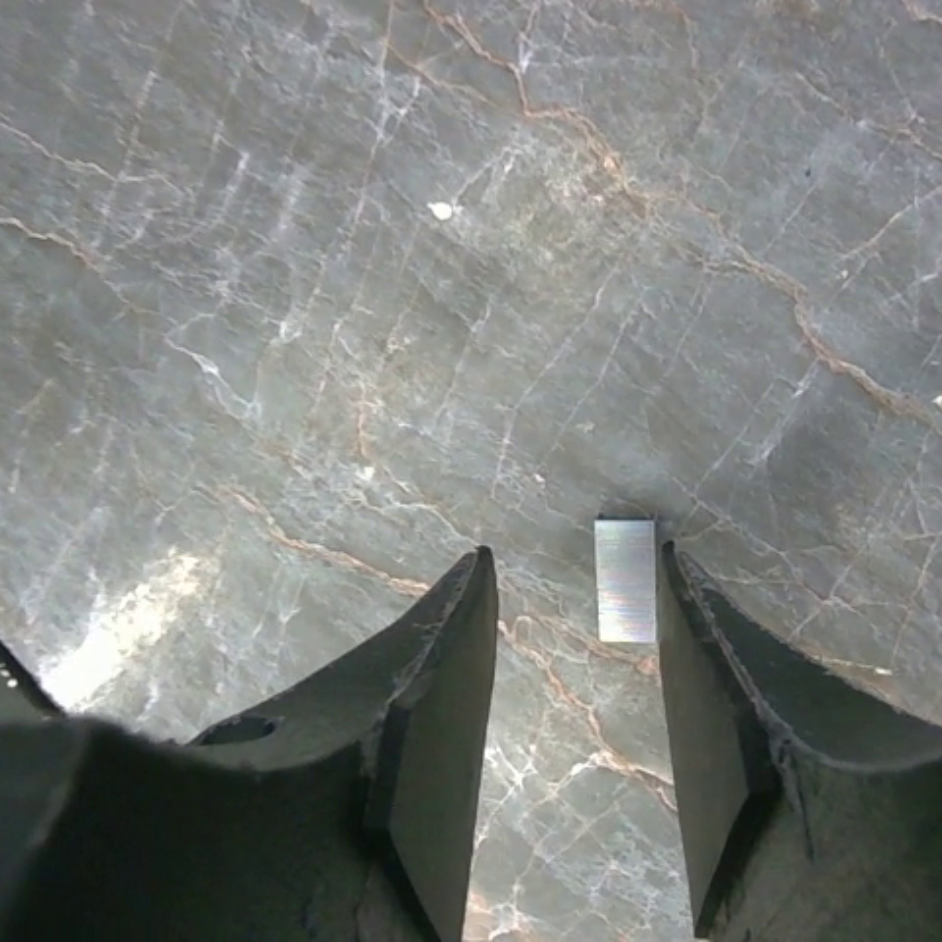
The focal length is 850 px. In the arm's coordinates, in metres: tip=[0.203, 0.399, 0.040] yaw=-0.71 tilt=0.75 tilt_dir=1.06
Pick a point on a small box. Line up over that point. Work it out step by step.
Small box: pixel (627, 538)
Spot straight below the gripper: (601, 532)
Gap right in the image ≈ 0.005 m
Gap up in the image ≈ -0.001 m
Image right, in the arm's axes = (cos(yaw), sin(yaw)) = (cos(-0.71), sin(-0.71)) = (0.758, -0.652)
Image up, in the arm's axes = (-sin(yaw), cos(yaw)) = (0.652, 0.758)
Move = gap right × image right + gap up × image up = 0.005 × (0.758, -0.652) + (-0.001) × (0.652, 0.758) = (0.003, -0.004) m
Target = tip + move = (0.203, 0.399) + (0.003, -0.004) = (0.206, 0.395) m
Distance to move = √(0.003² + (-0.004)²) = 0.005 m
Already lined up (within 0.02 m)? 0.005 < 0.02, so yes
